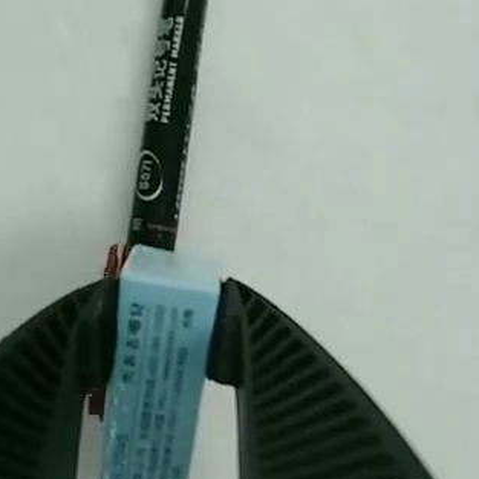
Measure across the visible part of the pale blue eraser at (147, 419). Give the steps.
Real size ~ 1.7 cm
Opposite edges: (108, 415), (196, 425)
Apparent size = sqrt((196 - 108)**2 + (425 - 415)**2) = 89 px
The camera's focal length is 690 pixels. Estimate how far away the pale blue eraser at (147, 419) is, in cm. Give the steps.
Distance from the camera = focal length * real size / apparent size = 690 * 1.7 / 89 = 13.2 cm
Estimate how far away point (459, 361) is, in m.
0.164
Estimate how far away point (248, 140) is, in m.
0.170
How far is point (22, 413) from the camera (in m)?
0.097
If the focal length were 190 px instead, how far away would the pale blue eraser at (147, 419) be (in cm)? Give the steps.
Distance from the camera = focal length * real size / apparent size = 190 * 1.7 / 89 = 3.6 cm
